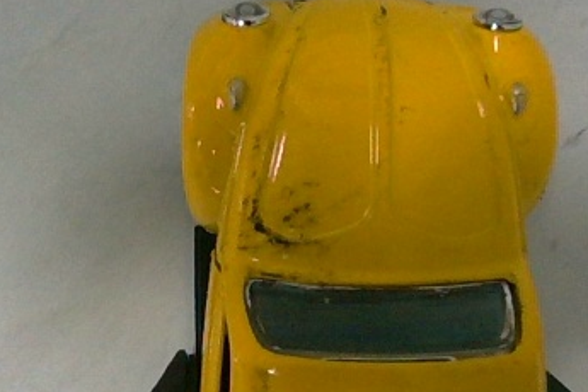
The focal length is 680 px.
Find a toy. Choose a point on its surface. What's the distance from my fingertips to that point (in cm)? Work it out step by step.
Where the fingertips would meet: pixel (316, 365), depth ≈ 10.0 cm
Toy: pixel (375, 309), depth ≈ 7.3 cm
Forward = object depth − fingertip depth = 7.3 − 10.0 = -2.7 cm
Right of the fingertips ≈ 0.4 cm
Down from the fingertips ≈ -1.2 cm
Distance = √(forward² + right² + down²) = √((-2.7)² + 0.4² + (-1.2)²) = 3.0 cm
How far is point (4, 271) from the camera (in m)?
0.102
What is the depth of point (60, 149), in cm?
10.2
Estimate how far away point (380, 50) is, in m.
0.077
